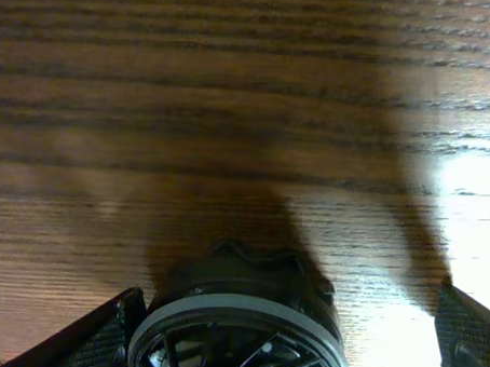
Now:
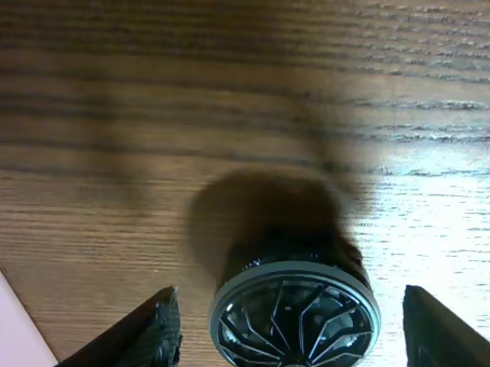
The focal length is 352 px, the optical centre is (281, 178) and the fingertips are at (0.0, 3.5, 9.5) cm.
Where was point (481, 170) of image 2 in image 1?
out of view
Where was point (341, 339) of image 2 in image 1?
out of view
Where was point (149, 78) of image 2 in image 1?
[118, 73]
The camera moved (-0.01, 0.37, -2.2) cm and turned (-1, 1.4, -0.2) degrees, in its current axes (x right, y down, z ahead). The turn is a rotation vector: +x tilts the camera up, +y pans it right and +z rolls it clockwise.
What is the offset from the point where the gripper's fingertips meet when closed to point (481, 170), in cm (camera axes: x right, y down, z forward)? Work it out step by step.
Match in image 1: out of view, so can't triangulate
Depth: about 10.4 cm
Right of the camera = (x - centre x) * depth / focal length = (481 - 281) * 10.4 / 352 = 5.9 cm
Down from the camera = (y - centre y) * depth / focal length = (170 - 178) * 10.4 / 352 = -0.2 cm
From the fingertips = (right, down, depth) - fingertips = (5.9, -0.2, 10.4) - (0.0, 3.5, 9.5) = (5.9, -3.7, 0.9) cm
If I closed now, would that point be between the fingertips? no
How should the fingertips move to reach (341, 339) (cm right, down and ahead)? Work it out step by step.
Match in image 1: out of view, so can't triangulate
Depth: about 10.3 cm
Right of the camera = (x - centre x) * depth / focal length = (341 - 281) * 10.3 / 352 = 1.8 cm
Down from the camera = (y - centre y) * depth / focal length = (339 - 178) * 10.3 / 352 = 4.7 cm
From the fingertips = (right, down, depth) - fingertips = (1.8, 4.7, 10.3) - (0.0, 3.5, 9.5) = (1.8, 1.2, 0.8) cm
If I closed now, would that point be between the fingertips? maybe
